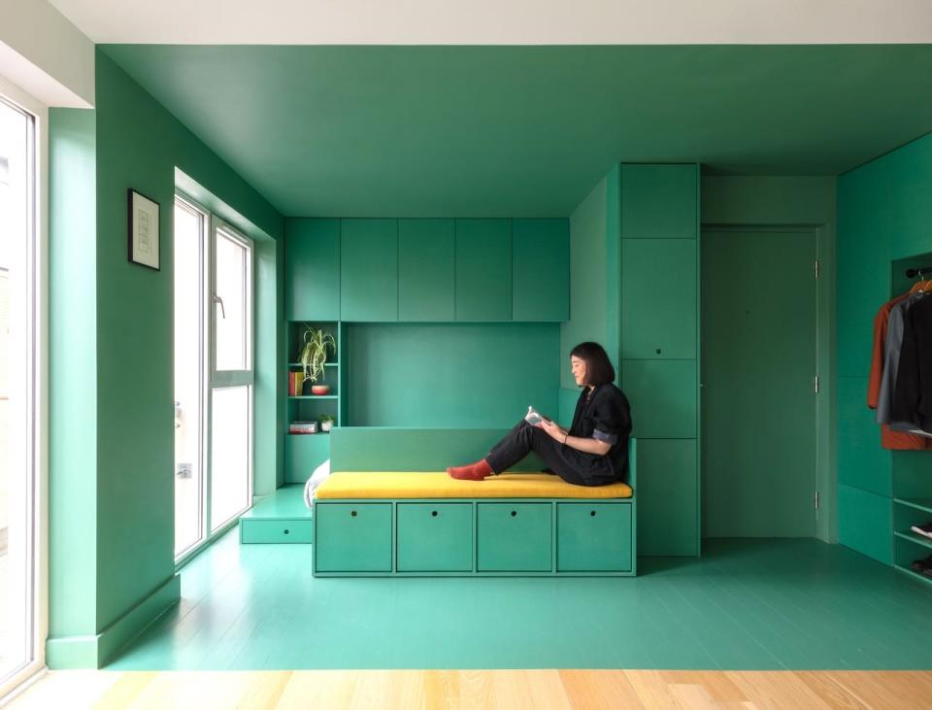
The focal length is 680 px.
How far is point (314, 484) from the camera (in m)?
4.816
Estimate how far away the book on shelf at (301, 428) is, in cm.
605.5
